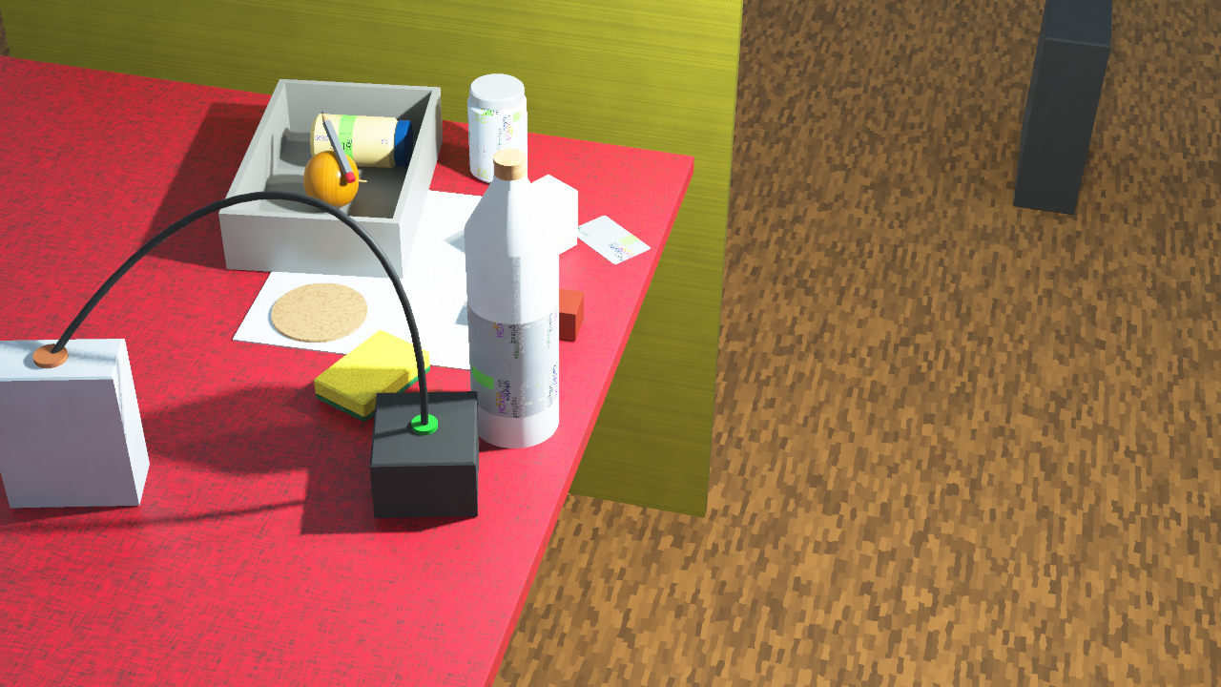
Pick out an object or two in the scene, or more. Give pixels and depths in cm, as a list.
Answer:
- sponge (369, 374): 174.4 cm
- bottle (513, 308): 159.4 cm

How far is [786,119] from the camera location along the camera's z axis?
3.84 meters

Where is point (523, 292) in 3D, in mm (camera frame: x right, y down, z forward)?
(-81, -47, 1584)

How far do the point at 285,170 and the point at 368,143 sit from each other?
114 mm

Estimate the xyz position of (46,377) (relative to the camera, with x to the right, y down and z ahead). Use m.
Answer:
(-0.503, 0.030, 1.527)

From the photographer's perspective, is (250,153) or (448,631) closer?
(448,631)

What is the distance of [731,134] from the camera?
2.38m

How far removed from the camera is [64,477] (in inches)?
62.92

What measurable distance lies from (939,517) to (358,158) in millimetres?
1255

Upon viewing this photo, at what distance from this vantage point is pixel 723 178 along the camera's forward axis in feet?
7.95

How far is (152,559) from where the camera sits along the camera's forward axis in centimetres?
157.1

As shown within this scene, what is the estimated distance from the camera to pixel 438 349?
181.9cm

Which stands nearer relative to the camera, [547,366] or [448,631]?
[448,631]

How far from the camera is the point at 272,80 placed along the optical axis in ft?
8.23

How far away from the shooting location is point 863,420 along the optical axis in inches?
119.26

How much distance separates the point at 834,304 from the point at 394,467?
184.1 centimetres

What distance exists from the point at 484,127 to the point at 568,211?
17.3 centimetres
